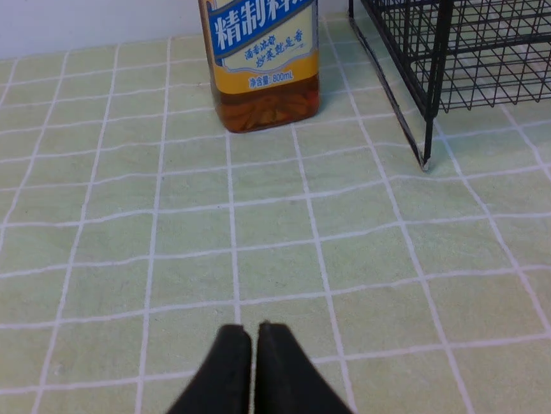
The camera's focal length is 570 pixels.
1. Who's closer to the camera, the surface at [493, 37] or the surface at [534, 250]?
surface at [534, 250]
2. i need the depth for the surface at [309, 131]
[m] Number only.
0.425
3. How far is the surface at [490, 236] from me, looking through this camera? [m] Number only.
0.331
